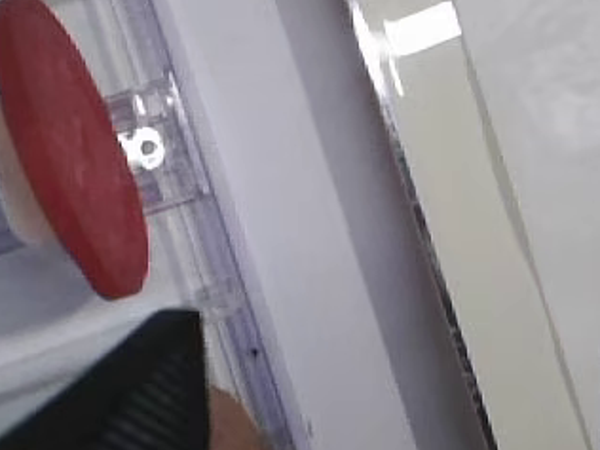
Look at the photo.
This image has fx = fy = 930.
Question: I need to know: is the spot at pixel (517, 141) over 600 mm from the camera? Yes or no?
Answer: no

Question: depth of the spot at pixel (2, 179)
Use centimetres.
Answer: 24.1 cm

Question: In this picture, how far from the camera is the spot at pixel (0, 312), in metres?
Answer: 0.304 m

